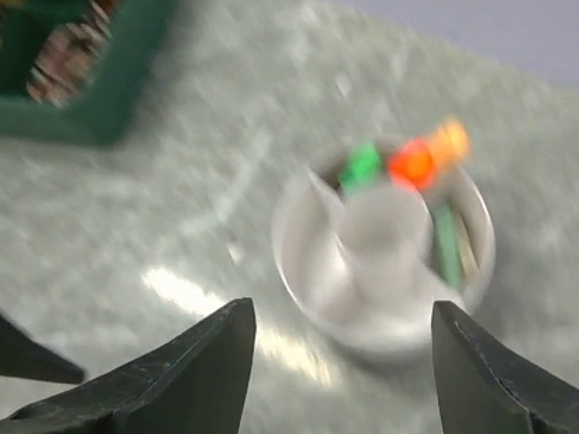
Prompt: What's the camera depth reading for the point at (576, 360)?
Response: Roughly 40.0 centimetres.

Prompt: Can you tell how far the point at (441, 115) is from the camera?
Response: Roughly 51.3 centimetres.

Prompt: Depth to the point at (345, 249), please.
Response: Roughly 35.0 centimetres.

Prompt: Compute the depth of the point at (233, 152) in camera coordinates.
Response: Roughly 53.9 centimetres.

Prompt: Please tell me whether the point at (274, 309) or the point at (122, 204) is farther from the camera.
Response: The point at (122, 204).

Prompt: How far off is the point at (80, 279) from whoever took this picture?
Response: Roughly 51.3 centimetres.

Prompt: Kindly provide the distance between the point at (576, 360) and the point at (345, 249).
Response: Roughly 21.5 centimetres.

